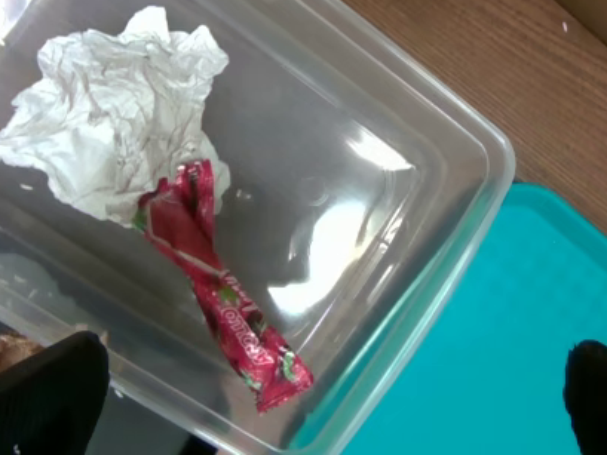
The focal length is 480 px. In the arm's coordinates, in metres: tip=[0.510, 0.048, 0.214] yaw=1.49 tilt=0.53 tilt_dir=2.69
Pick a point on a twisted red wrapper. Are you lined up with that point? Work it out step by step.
Twisted red wrapper: at (220, 294)
Where the gripper would land: (267, 253)
Offset right in the image ≈ -0.027 m
Offset up in the image ≈ -0.013 m
Image right, in the arm's axes = (cos(yaw), sin(yaw)) = (cos(1.49), sin(1.49)) = (0.081, 0.997)
Image up, in the arm's axes = (-sin(yaw), cos(yaw)) = (-0.997, 0.081)
Move = offset right × image right + offset up × image up = -0.027 × (0.081, 0.997) + (-0.013) × (-0.997, 0.081) = (0.011, -0.028) m
Goal = tip + move = (0.510, 0.048) + (0.011, -0.028) = (0.521, 0.020) m
Length of the move = √(0.011² + (-0.028)²) = 0.030 m
Lined up (within 0.02 m)? 0.030 ≥ 0.02, so no
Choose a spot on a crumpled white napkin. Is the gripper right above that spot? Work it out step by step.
Crumpled white napkin: at (116, 116)
Where the gripper would land: (267, 253)
Offset right in the image ≈ -0.082 m
Offset up in the image ≈ 0.077 m
Image right, in the arm's axes = (cos(yaw), sin(yaw)) = (cos(1.49), sin(1.49)) = (0.081, 0.997)
Image up, in the arm's axes = (-sin(yaw), cos(yaw)) = (-0.997, 0.081)
Move = offset right × image right + offset up × image up = -0.082 × (0.081, 0.997) + 0.077 × (-0.997, 0.081) = (-0.083, -0.076) m
Goal = tip + move = (0.510, 0.048) + (-0.083, -0.076) = (0.427, -0.028) m
Length of the move = √((-0.083)² + (-0.076)²) = 0.113 m
Lined up (within 0.02 m)? 0.113 ≥ 0.02, so no
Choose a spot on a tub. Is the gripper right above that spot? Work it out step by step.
Tub: at (463, 144)
Where the gripper would land: (267, 253)
Offset right in the image ≈ 0.092 m
Offset up in the image ≈ 0.062 m
Image right, in the arm's axes = (cos(yaw), sin(yaw)) = (cos(1.49), sin(1.49)) = (0.081, 0.997)
Image up, in the arm's axes = (-sin(yaw), cos(yaw)) = (-0.997, 0.081)
Move = offset right × image right + offset up × image up = 0.092 × (0.081, 0.997) + 0.062 × (-0.997, 0.081) = (-0.054, 0.097) m
Goal = tip + move = (0.510, 0.048) + (-0.054, 0.097) = (0.456, 0.145) m
Length of the move = √((-0.054)² + 0.097²) = 0.111 m
Lined up (within 0.02 m)? 0.111 ≥ 0.02, so no
